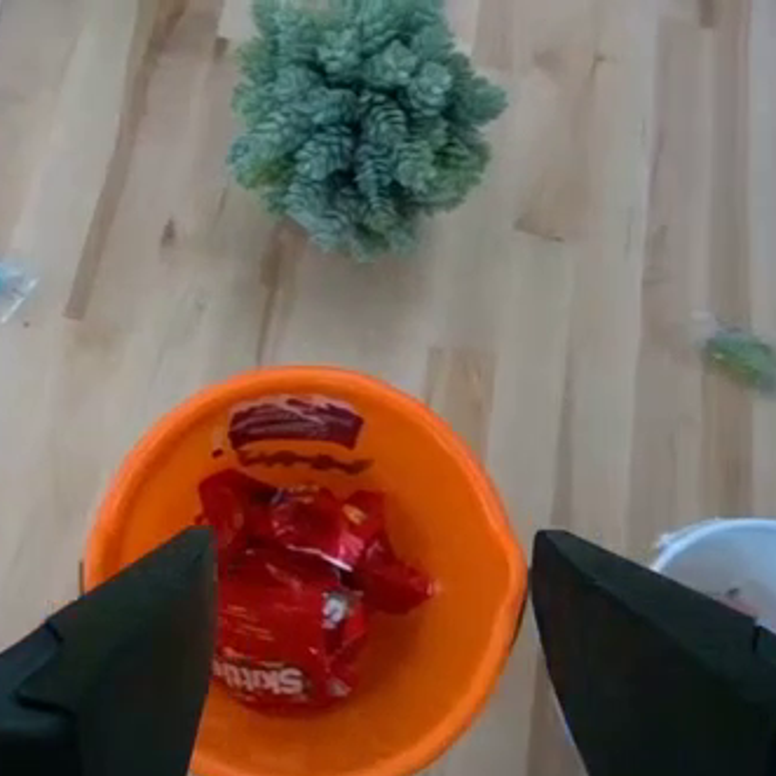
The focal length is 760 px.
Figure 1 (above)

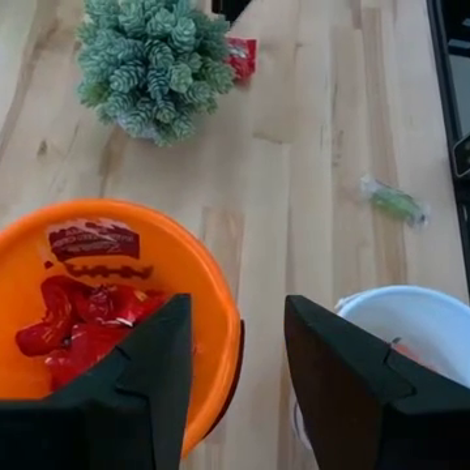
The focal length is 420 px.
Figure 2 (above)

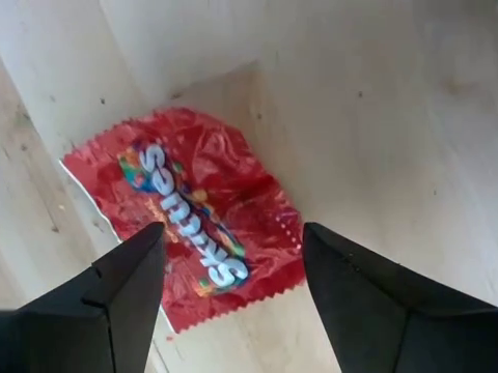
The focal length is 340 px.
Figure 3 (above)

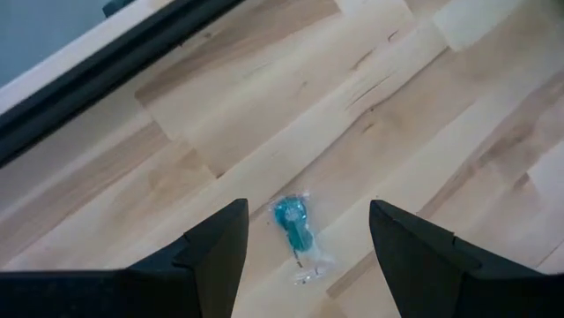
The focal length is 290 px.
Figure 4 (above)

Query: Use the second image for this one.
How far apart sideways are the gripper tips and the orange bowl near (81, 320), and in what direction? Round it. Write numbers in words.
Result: left ten centimetres
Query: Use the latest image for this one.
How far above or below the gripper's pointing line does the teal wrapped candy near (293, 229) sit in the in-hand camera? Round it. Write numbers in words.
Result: down seven centimetres
